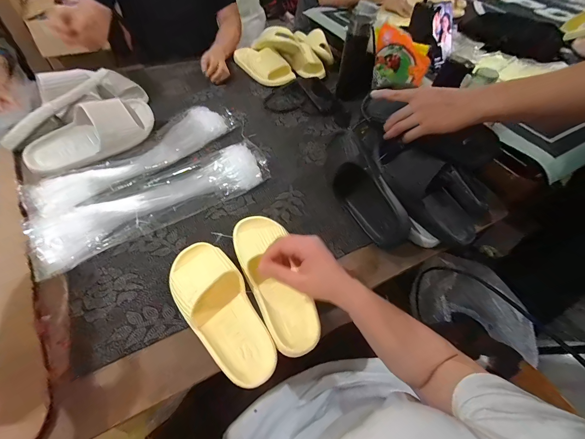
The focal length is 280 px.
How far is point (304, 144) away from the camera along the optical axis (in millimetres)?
705

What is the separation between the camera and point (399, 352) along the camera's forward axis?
0.38m

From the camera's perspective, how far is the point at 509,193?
65.7 centimetres

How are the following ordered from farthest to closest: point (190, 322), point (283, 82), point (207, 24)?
point (207, 24), point (283, 82), point (190, 322)

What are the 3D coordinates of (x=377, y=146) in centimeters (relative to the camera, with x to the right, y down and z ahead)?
(17.0, -14.7, 55.6)

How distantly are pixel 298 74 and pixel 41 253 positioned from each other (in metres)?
0.84

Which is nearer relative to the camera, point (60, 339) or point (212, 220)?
point (60, 339)

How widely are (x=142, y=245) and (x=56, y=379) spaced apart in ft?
0.72

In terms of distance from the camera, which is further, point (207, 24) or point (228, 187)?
point (207, 24)

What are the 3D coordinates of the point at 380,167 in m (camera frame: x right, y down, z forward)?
(0.172, -0.101, 0.537)

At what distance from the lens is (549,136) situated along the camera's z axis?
1.945 feet

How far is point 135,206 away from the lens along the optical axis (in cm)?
53.0

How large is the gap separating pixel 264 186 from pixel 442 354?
1.446 ft

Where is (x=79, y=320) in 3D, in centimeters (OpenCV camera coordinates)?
(-32.3, 15.3, 42.0)

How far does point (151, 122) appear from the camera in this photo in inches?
26.97

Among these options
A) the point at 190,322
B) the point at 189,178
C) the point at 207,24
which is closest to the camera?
the point at 190,322

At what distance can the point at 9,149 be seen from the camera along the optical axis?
1.996ft

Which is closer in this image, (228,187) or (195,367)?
(195,367)

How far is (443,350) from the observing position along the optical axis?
1.240 feet

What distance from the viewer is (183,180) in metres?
0.58

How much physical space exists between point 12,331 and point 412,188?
69.2 cm

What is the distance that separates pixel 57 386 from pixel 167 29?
110.6 cm

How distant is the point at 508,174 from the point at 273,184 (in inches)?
20.88
